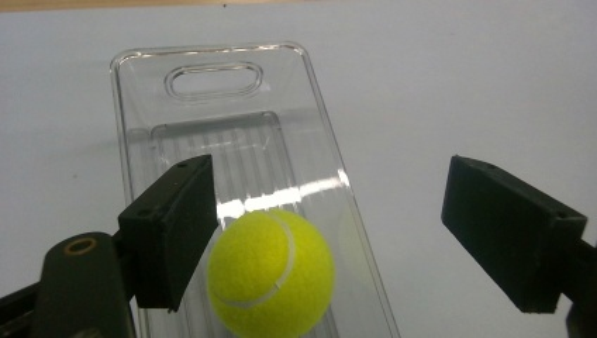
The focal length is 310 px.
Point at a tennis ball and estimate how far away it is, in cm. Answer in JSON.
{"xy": [271, 273], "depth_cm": 13.2}
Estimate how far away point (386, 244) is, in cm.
22.7
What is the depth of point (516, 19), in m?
0.35
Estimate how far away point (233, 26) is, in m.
0.26
